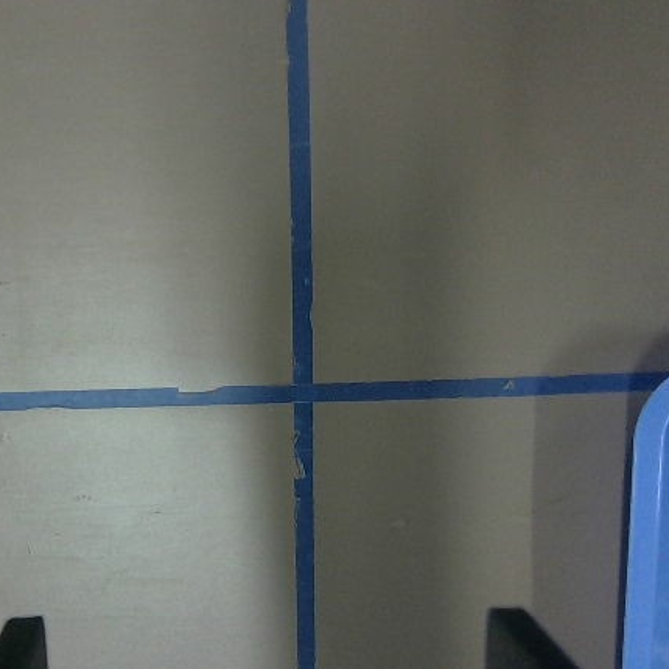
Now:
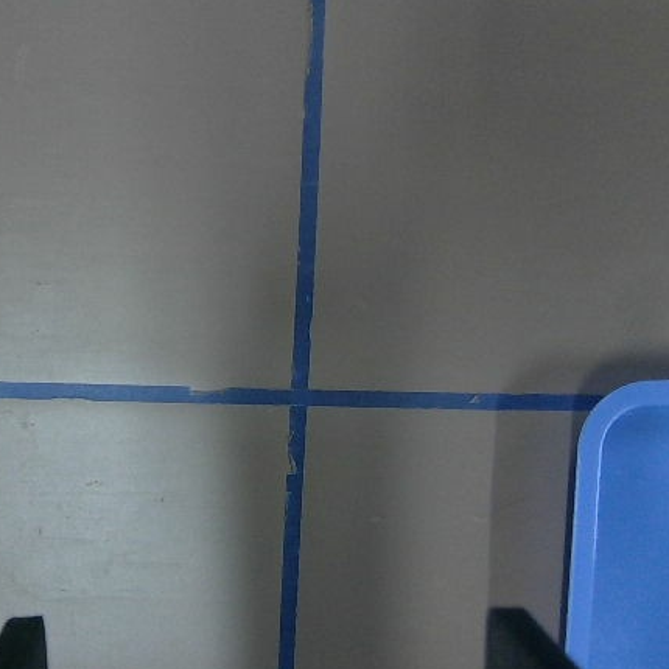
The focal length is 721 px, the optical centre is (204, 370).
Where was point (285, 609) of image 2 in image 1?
[302, 622]
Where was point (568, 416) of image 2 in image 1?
[623, 398]
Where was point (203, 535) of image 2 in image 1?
[205, 548]
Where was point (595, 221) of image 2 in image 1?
[652, 164]
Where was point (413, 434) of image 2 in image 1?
[437, 428]
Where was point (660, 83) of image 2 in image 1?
out of view
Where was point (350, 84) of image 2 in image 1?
[343, 19]
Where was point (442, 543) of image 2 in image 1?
[477, 547]
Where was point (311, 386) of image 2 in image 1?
[317, 380]
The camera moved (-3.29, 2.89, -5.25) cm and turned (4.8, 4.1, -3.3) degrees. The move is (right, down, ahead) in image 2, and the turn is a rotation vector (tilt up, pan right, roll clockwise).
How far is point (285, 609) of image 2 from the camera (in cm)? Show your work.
Same point in image 1: (302, 622)
Lens distortion: small
Corrected for the turn = (302, 622) rotated by (-4.8, -4.1, 3.3) degrees = (236, 694)
Shift in y = 694 - 609 = 85 px
Pixels from centre = 694 - 370 = 324 px
Depth = (focal length × move down - pixels from centre × move ahead) / shift = (721 × 2.89 - 324 × (-5.25)) / 85 = (2083.69 - (-1701)) / 85 = 3784.69 / 85 = 44.5 cm
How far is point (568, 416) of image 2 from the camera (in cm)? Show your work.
Same point in image 1: (623, 398)
Lens distortion: small
Corrected for the turn = (623, 398) rotated by (-4.8, -4.1, 3.3) degrees = (556, 479)
Shift in y = 479 - 416 = 63 px
Pixels from centre = 479 - 370 = 109 px
Depth = (focal length × move down - pixels from centre × move ahead) / shift = (721 × 2.89 - 109 × (-5.25)) / 63 = (2083.69 - (-572.25)) / 63 = 2655.94 / 63 = 42.2 cm
